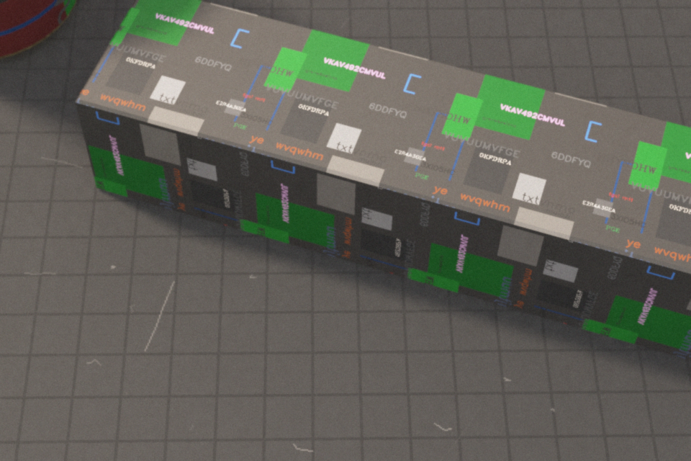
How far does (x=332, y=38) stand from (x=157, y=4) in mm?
52

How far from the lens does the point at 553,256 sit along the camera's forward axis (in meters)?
0.336

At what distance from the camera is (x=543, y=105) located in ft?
1.152

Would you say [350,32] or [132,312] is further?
[350,32]

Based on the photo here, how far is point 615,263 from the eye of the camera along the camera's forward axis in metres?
0.329

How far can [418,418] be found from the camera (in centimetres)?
34.4

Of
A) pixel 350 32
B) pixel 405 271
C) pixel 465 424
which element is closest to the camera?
pixel 465 424

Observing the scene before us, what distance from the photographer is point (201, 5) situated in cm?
37.0

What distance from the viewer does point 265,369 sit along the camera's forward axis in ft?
1.153

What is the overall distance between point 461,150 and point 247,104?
60 mm

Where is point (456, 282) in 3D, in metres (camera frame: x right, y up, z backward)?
(0.032, -0.015, -0.361)

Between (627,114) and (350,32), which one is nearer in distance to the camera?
(627,114)

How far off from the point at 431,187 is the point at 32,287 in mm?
120

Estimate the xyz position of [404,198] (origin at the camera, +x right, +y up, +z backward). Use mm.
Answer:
(16, 8, -336)

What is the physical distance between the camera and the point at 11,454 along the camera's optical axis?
33.6 cm

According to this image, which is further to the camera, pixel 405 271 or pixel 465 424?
pixel 405 271

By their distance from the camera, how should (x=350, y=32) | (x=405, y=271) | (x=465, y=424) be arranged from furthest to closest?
(x=350, y=32) > (x=405, y=271) > (x=465, y=424)

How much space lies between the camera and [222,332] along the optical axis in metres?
0.358

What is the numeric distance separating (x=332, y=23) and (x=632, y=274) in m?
0.146

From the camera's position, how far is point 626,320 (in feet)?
1.144

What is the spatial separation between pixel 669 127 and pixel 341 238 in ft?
0.315

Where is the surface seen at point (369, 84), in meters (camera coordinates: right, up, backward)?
(0.007, 0.041, -0.354)

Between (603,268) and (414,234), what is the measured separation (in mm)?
52
